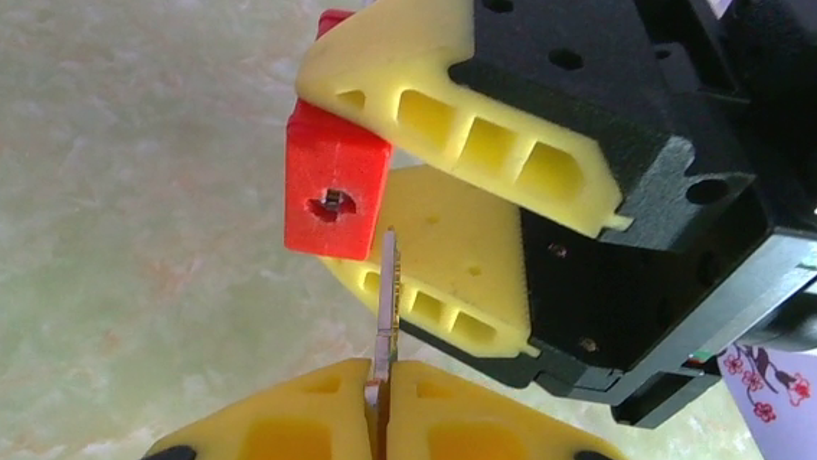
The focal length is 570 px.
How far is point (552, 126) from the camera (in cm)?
8.9
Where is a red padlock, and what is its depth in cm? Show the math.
Location: (336, 183)
Edges: (286, 174), (383, 187)
Size in the image = sqrt((383 - 286)^2 + (187 - 174)^2) = 98 px
True size ≈ 2.0 cm
Distance = focal length * true size / size in the image = 570 * 2.0 / 98 = 11.6 cm
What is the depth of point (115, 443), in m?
0.312
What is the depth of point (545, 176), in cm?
9.9
